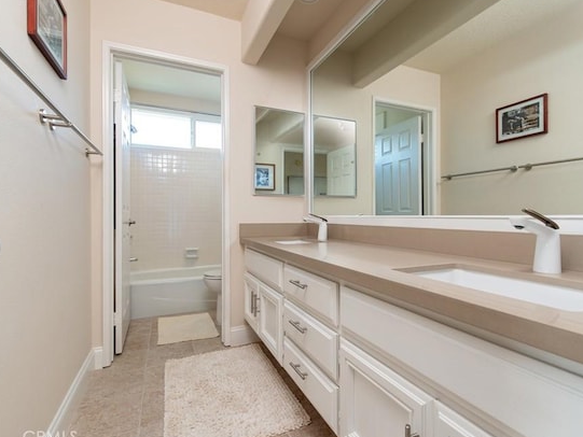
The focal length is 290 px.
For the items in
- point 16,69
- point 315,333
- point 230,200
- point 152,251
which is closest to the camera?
point 16,69

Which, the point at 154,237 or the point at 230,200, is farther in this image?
the point at 154,237

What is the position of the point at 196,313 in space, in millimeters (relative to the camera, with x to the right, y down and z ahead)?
(-951, 962, 3017)

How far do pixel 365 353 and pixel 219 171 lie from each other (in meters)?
3.35

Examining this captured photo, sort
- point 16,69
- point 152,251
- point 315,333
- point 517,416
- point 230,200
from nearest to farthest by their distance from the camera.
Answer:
point 517,416 → point 16,69 → point 315,333 → point 230,200 → point 152,251

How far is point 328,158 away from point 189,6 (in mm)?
1432

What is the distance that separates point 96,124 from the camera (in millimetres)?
1914

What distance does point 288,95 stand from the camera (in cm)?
236

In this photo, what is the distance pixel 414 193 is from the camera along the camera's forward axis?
4.80 feet

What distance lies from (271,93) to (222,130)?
49 centimetres

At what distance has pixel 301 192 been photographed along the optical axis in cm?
240

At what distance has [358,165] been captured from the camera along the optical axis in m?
1.96

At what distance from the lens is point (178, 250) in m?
3.67

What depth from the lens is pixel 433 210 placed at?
1338mm

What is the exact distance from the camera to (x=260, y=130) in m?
2.29

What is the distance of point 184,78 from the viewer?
319 cm

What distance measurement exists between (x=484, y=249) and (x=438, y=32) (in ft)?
3.40

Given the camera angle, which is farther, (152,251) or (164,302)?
(152,251)

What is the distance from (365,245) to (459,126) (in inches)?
28.4

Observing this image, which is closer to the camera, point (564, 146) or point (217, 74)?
point (564, 146)

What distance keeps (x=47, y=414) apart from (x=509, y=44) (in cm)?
222

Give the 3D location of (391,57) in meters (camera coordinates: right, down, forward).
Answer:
(0.57, -0.92, 1.65)

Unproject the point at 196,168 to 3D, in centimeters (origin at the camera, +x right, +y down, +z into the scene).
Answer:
(-119, -64, 378)
